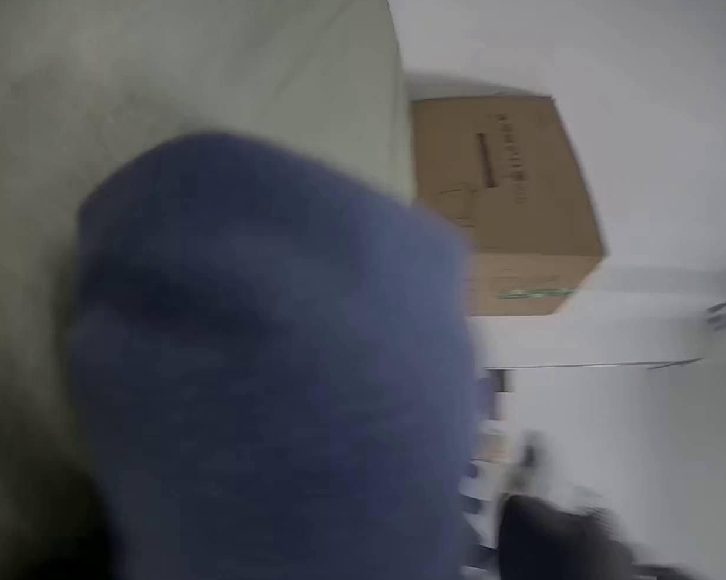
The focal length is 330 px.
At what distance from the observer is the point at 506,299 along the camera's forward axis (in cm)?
107.7

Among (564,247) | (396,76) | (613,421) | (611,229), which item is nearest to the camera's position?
(396,76)

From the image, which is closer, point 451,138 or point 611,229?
point 451,138

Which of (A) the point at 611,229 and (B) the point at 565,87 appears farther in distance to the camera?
(A) the point at 611,229

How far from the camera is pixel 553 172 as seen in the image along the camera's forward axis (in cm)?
80.9

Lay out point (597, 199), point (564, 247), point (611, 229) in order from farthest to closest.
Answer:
point (611, 229) > point (597, 199) > point (564, 247)

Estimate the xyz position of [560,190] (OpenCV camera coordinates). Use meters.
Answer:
(0.526, -0.289, 0.786)

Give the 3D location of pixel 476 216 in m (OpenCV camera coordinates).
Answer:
(0.283, -0.193, 0.808)

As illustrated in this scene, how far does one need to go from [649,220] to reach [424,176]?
5.126ft

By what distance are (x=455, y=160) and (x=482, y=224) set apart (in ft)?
0.72

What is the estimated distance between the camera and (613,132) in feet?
3.20

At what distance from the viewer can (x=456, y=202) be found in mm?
833

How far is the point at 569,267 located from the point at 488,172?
336mm

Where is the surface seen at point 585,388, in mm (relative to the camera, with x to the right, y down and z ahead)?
(2293, 921, 2814)

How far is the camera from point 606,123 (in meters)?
0.95

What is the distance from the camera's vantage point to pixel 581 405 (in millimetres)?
2760

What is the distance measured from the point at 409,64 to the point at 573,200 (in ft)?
2.06

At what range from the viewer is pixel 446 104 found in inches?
38.12

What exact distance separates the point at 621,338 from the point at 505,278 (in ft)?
8.75

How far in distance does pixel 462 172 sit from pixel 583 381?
306.2cm

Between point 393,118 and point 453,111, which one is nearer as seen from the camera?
point 393,118

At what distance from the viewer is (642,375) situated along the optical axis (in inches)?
105.69

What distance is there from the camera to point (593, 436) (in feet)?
8.58
